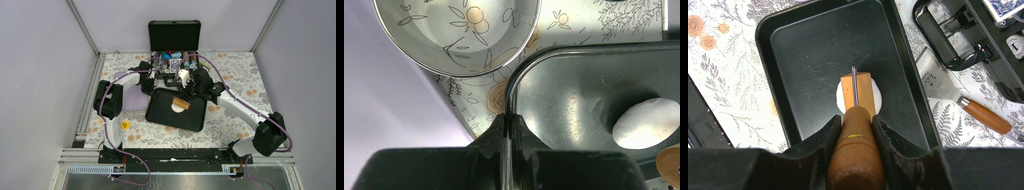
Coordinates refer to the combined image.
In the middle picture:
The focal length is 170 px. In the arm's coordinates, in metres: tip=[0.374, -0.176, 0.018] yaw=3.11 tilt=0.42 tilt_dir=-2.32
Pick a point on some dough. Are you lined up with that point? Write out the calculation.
Dough: pixel (647, 123)
Spot straight below the gripper: (507, 112)
Gap right in the image ≈ 0.152 m
Gap up in the image ≈ -0.027 m
Image right, in the arm's axes = (cos(yaw), sin(yaw)) = (cos(3.11), sin(3.11)) = (-1.000, 0.032)
Image up, in the arm's axes = (-sin(yaw), cos(yaw)) = (-0.032, -1.000)
Move = gap right · image right + gap up · image up = 0.152 · (-1.000, 0.032) + (-0.027) · (-0.032, -1.000) = (-0.151, 0.032) m
Target = tip + move = (0.374, -0.176) + (-0.151, 0.032) = (0.223, -0.144) m
Distance to move = √((-0.151)² + 0.032²) = 0.154 m
Lined up (within 0.02 m)? 0.154 ≥ 0.02, so no
